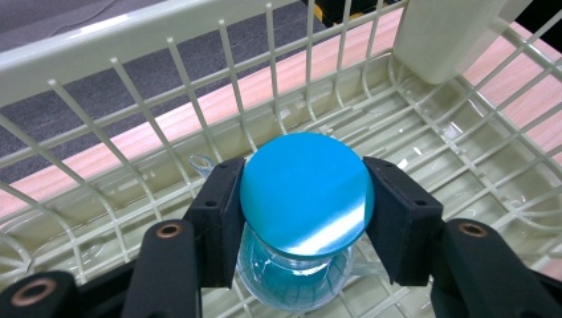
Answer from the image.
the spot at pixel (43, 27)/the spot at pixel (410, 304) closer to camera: the spot at pixel (410, 304)
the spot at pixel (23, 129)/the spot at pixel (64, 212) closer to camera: the spot at pixel (64, 212)
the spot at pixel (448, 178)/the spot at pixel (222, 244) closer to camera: the spot at pixel (222, 244)
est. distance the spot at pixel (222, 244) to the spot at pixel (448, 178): 22.5 cm
